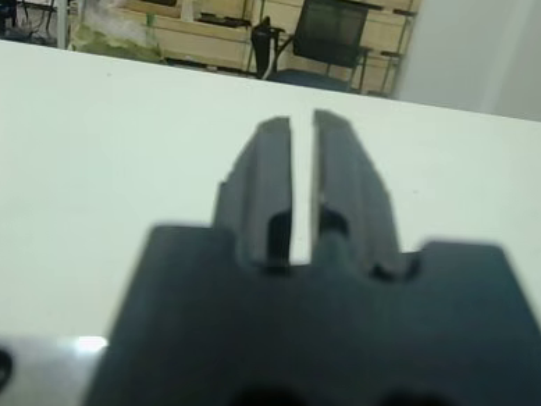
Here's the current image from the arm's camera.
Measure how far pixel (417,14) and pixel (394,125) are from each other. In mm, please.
Around 2602 mm.
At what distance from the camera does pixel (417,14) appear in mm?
Its depth is about 2685 mm.
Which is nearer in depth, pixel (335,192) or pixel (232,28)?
pixel (335,192)
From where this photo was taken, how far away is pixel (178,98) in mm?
506 mm, roughly.
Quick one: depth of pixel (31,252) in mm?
Maybe 221 mm.
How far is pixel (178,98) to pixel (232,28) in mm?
Roughly 2775 mm in a straight line.
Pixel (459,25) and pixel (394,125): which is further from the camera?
Pixel (459,25), by depth.
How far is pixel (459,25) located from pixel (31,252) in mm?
I'd say 2971 mm.
